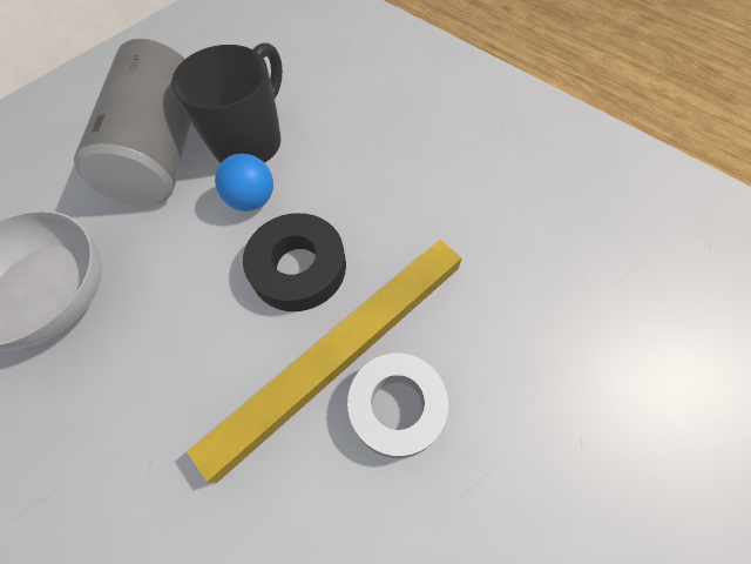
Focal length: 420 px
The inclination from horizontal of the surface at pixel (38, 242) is 46 degrees.
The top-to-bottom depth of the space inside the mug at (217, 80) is 0.06m.
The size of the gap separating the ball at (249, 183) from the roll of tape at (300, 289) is 0.02m.
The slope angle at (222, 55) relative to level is 89 degrees.
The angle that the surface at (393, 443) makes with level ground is 0 degrees.
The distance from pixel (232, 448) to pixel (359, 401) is 0.08m.
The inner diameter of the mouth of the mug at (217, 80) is 0.07m.
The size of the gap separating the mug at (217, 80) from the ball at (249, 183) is 0.01m.
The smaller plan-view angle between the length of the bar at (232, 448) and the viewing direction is 50 degrees.
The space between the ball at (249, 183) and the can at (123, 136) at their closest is 0.03m.
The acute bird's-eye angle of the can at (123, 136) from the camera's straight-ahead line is 2 degrees.
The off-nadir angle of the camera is 27 degrees.
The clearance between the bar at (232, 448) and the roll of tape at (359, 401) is 0.01m.
